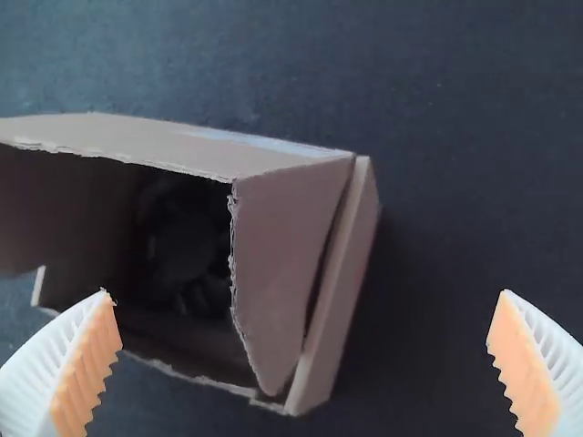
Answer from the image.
Query: Checking: how far is point [190, 270] from point [170, 324] in mm?
Result: 41
Query: What's farther from the viewpoint: point [29, 189] or point [456, 412]?
Result: point [456, 412]
Query: Can you estimate how far point [456, 412] is from point [59, 86] in mm?
Result: 452
Query: What's the as-the-crow-flies distance from point [260, 346] to point [29, 189] in mm?
Result: 146
Query: Looking at this photo, is point [515, 234] farther from the camera than point [260, 346]?
Result: Yes
Query: please estimate depth for point [190, 270]
Use mm.
Result: 310
Query: Is it the case that point [170, 324] lies farther from the camera than point [59, 86]?
Result: No
